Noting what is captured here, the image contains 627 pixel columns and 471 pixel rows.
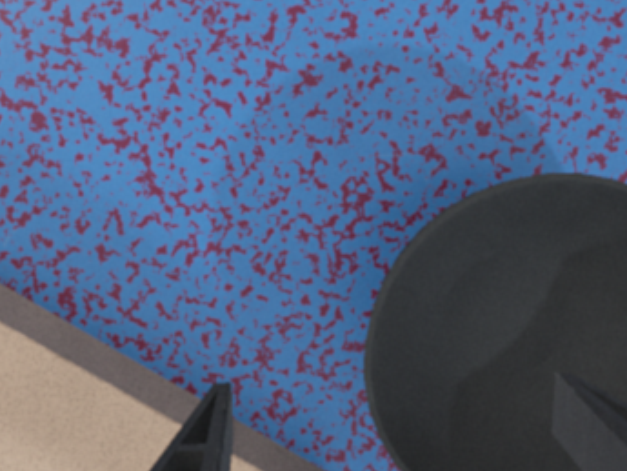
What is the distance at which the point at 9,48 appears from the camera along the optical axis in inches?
10.96

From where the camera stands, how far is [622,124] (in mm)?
303

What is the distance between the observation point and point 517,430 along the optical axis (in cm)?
31.9

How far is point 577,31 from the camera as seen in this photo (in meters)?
0.292

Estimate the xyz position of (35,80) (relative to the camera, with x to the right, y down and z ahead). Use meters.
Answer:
(-0.133, -0.074, 0.283)

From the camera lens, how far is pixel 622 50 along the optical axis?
29.5 cm

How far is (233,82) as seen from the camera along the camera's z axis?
0.288m

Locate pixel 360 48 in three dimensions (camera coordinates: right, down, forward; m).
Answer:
(0.022, -0.090, 0.288)

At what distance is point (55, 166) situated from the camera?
29.2cm

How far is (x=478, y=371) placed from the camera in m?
0.324
